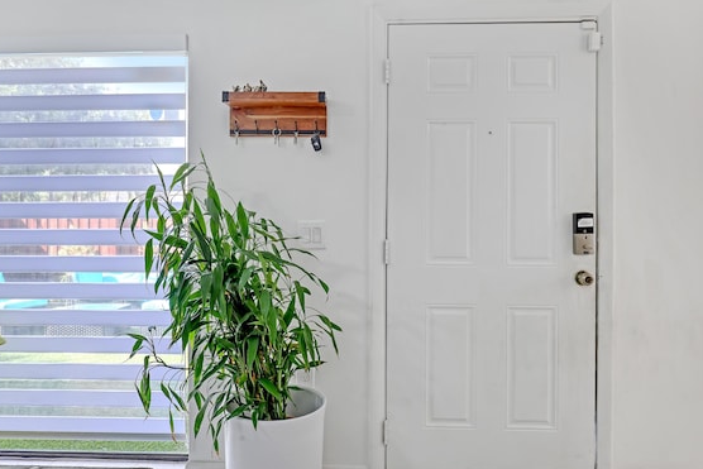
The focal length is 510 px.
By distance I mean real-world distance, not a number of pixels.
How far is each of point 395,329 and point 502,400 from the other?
0.56 m

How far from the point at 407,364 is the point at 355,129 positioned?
3.53ft

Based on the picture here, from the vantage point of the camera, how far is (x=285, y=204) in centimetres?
229

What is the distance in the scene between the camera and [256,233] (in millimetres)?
2185

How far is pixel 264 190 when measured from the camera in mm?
2297

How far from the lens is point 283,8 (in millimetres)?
2272

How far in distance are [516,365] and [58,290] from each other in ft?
7.17

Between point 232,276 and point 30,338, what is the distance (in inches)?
52.9

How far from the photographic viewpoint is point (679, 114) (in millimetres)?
2216

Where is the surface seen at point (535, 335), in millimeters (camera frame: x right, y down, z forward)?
(810, 445, 2257)

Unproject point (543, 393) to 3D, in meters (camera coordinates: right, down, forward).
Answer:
(0.84, 0.70, 2.26)

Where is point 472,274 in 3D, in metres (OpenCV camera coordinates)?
(0.53, 0.18, 2.26)

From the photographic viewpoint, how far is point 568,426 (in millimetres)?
2250

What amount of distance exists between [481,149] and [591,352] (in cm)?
101

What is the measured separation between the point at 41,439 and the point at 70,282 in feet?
2.59

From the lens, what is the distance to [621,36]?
2.22 meters

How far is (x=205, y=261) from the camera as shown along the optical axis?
184 cm

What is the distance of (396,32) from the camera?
225 centimetres
